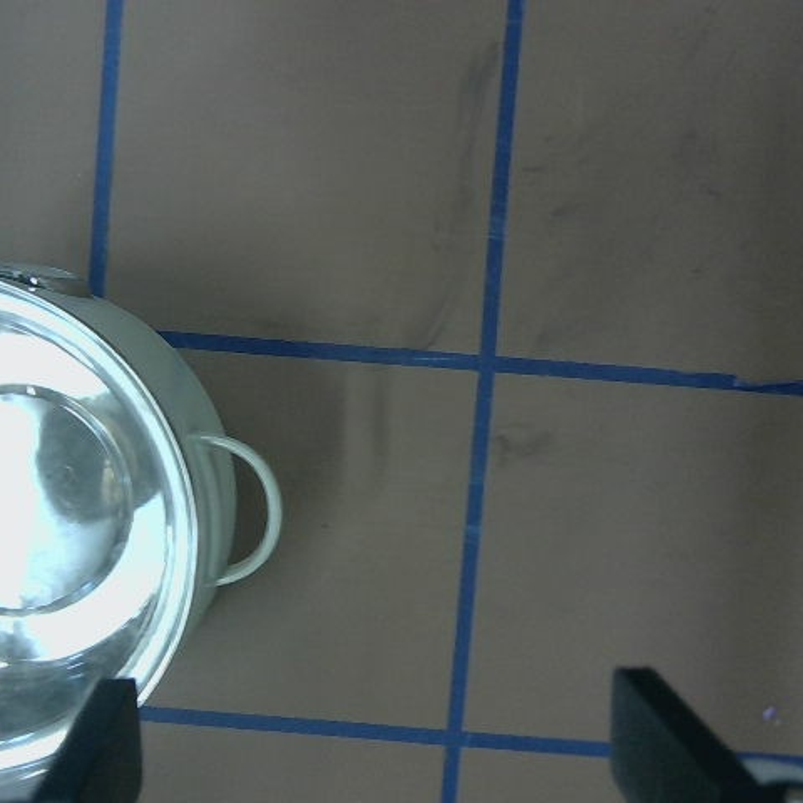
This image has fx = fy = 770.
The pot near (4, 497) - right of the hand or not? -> no
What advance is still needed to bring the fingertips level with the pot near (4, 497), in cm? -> Close to 26.9 cm.
